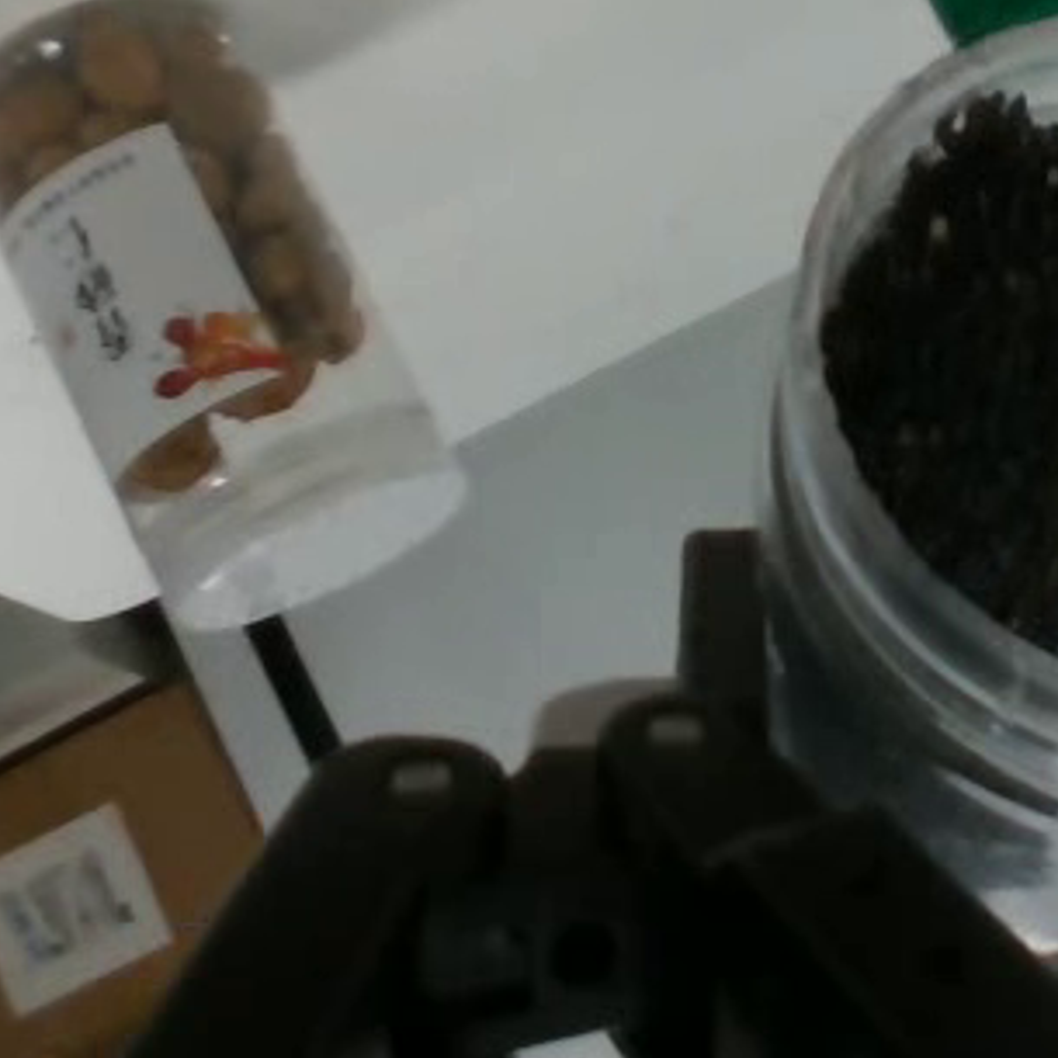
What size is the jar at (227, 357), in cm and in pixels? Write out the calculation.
Physical size ≈ 12.9 cm
Edge pixels: (64, 12), (336, 586)
Size in pixels = √((336 - 64)² + (586 - 12)²) = 635 px
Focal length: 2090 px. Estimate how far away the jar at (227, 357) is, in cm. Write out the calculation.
Distance from the camera = focal length × physical size / size in pixels = 2090 × 12.9 / 635 = 42.5 cm
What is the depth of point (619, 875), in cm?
13.7
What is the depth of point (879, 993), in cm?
10.5
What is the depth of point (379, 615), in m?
1.168
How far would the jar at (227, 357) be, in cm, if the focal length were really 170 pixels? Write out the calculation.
Distance from the camera = focal length × physical size / size in pixels = 170 × 12.9 / 635 = 3.5 cm
